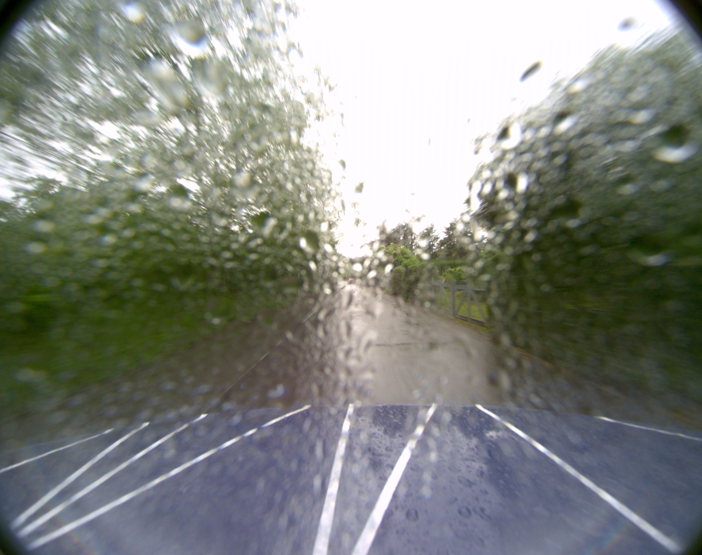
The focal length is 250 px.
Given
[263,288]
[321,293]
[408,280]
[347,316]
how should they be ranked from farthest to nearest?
[321,293]
[408,280]
[263,288]
[347,316]

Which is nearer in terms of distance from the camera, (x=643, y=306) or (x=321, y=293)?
(x=643, y=306)

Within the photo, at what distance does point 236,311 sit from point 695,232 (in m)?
9.14

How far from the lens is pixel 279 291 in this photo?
12330 mm

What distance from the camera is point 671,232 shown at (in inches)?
96.4

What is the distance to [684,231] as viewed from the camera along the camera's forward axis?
2.33m

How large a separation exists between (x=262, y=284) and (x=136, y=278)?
5850mm

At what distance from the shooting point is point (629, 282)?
293 centimetres

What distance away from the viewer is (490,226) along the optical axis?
5.00m

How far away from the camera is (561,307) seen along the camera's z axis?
3911 millimetres

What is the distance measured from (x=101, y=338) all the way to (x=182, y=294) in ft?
8.47

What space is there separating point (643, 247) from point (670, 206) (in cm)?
66

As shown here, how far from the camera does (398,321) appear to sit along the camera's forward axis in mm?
8406

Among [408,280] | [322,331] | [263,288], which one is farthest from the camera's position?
[408,280]

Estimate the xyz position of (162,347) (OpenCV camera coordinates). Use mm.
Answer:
(-3599, 1276, 4682)

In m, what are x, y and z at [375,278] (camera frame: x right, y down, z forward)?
(3.32, -0.30, 34.95)

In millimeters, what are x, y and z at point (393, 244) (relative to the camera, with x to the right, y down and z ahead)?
(4991, -4402, 29986)

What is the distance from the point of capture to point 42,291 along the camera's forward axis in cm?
323

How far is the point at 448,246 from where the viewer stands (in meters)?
39.6

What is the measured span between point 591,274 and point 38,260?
6507mm

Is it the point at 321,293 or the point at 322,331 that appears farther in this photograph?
the point at 321,293

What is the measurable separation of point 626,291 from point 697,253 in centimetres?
84

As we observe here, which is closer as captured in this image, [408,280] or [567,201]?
[567,201]
